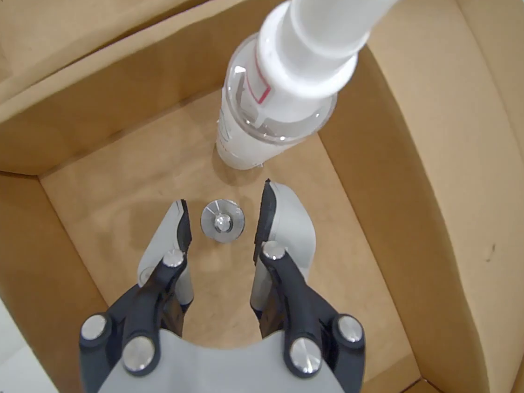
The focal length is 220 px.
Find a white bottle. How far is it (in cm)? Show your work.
Pixel: (278, 98)
Opposite edges: (261, 25), (348, 80)
Apparent size = √((348 - 261)² + (80 - 25)²) = 103 px
Physical size ≈ 2.7 cm
Depth = focal length × physical size / apparent size = 220 × 2.7 / 103 = 5.8 cm
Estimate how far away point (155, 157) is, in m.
0.17
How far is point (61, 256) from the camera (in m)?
0.15
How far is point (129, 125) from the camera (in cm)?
15.8
